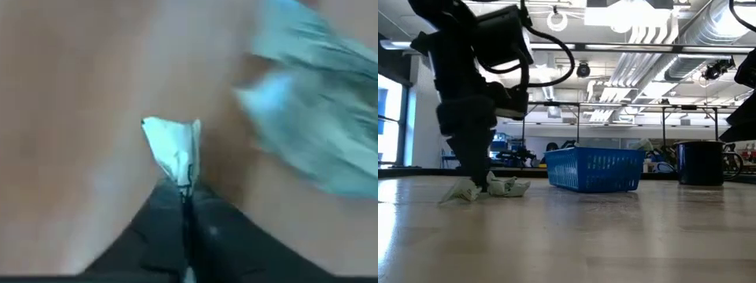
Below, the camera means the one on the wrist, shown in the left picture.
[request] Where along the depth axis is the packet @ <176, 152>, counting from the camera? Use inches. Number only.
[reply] 3.6
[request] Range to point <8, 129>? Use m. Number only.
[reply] 0.085
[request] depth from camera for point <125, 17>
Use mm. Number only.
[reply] 83
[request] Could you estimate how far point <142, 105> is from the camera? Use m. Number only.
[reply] 0.088
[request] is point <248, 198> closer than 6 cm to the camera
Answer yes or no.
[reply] No.
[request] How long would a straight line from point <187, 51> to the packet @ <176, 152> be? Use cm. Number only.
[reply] 2.4
